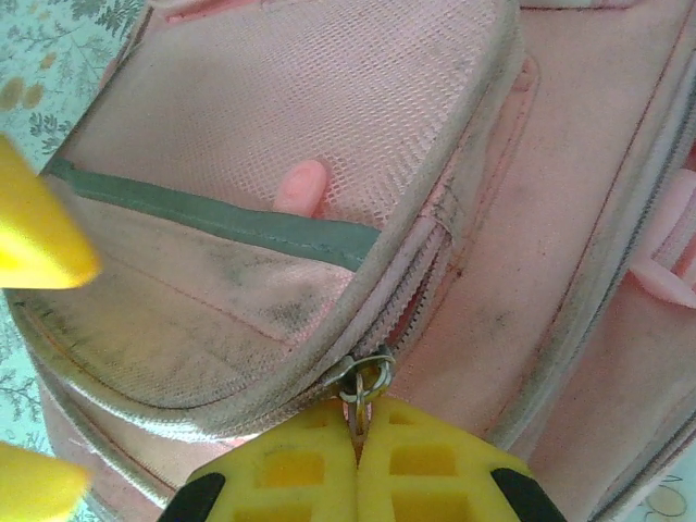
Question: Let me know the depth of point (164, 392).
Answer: 89mm.

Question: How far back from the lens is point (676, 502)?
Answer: 164mm.

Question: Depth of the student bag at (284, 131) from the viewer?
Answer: 119mm.

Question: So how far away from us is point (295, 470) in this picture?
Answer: 73mm.

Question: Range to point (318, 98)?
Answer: 118mm.

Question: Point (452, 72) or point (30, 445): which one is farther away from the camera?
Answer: Point (30, 445).

